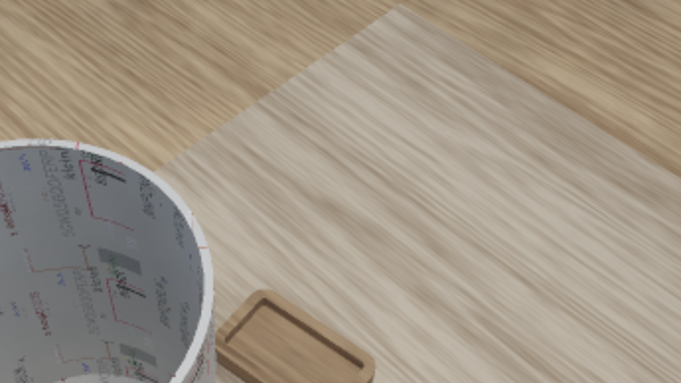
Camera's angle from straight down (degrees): 40
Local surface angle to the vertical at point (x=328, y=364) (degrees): 89
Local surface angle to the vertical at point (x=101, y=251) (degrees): 2
